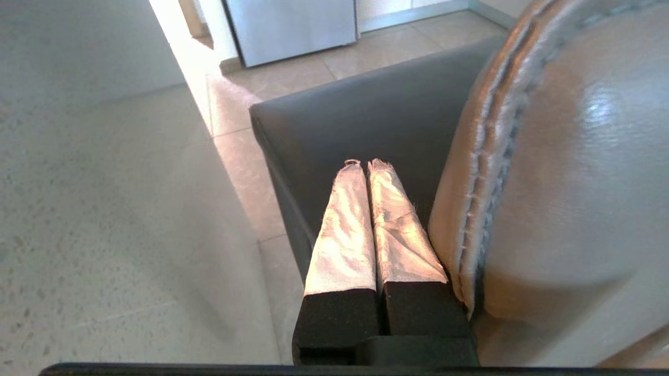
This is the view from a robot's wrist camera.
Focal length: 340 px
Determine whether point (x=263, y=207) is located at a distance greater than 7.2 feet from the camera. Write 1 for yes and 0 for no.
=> 0
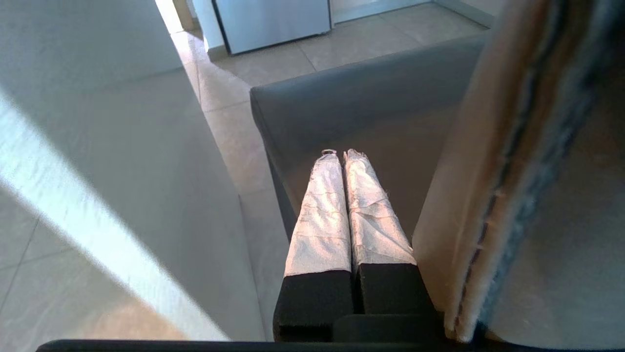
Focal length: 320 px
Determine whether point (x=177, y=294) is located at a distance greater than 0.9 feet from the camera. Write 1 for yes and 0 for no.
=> 1
